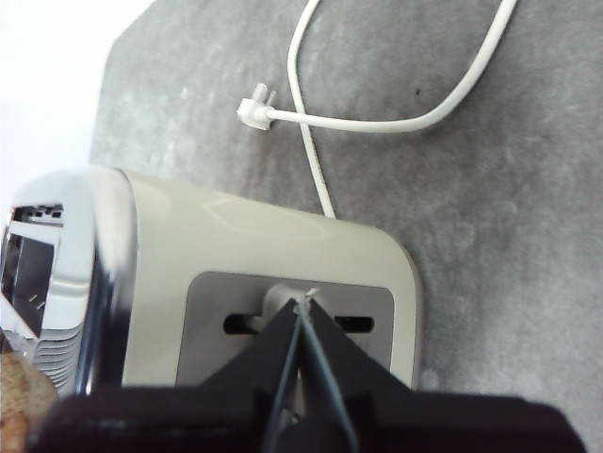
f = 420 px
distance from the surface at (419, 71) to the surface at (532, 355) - 18 centimetres
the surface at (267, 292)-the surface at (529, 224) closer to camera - The surface at (267, 292)
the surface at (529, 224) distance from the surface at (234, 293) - 15 centimetres
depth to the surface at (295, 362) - 11 centimetres
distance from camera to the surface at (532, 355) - 20 centimetres
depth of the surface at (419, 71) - 28 centimetres
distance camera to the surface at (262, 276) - 16 centimetres
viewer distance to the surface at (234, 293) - 15 centimetres
